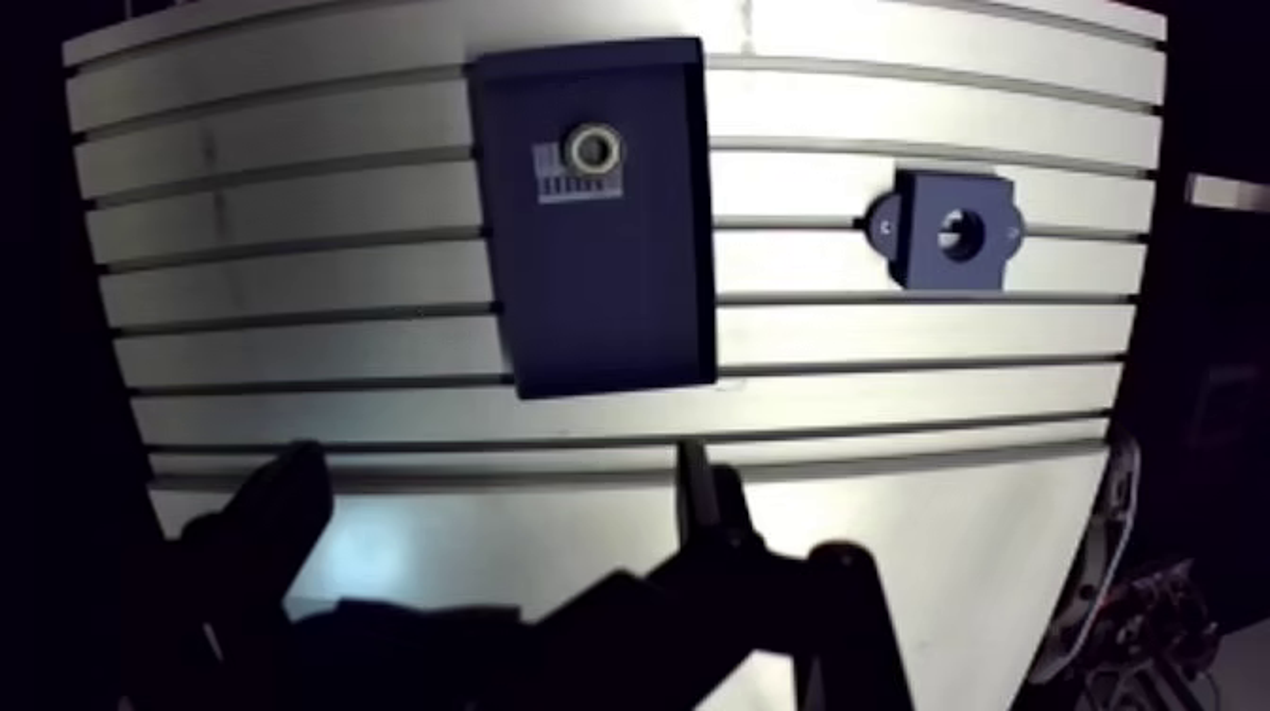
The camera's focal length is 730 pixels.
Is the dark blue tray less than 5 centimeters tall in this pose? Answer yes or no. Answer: yes
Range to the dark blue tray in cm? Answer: 44.5 centimeters
